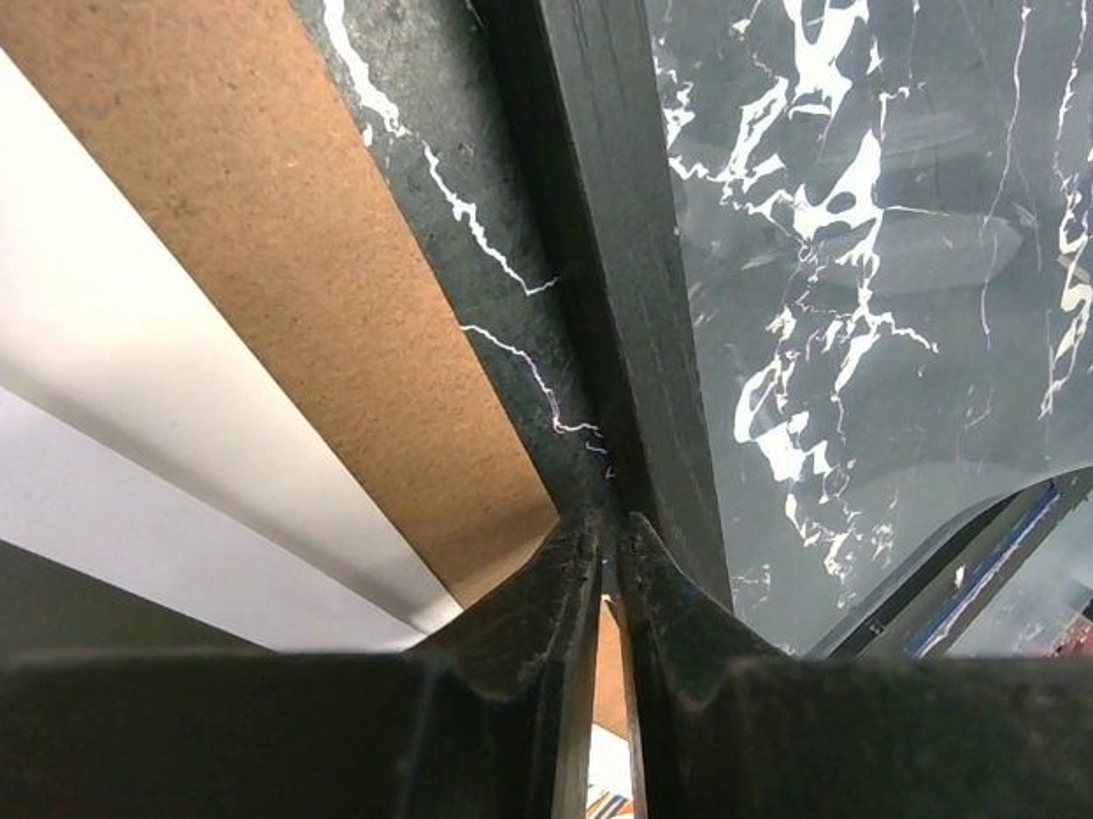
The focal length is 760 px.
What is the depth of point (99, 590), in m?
0.098
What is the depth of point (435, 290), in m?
0.110
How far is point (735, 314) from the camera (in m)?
0.159
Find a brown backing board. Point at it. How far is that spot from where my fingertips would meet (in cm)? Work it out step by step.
Where the fingertips would meet: pixel (605, 519), depth ≈ 14.9 cm
Brown backing board: pixel (190, 92), depth ≈ 7.9 cm
Forward = object depth - fingertip depth = 7.9 - 14.9 = -7.0 cm
Right of the fingertips ≈ -4.2 cm
Down from the fingertips ≈ -5.3 cm
Total distance = √(forward² + right² + down²) = √((-7.0)² + (-4.2)² + (-5.3)²) = 9.7 cm
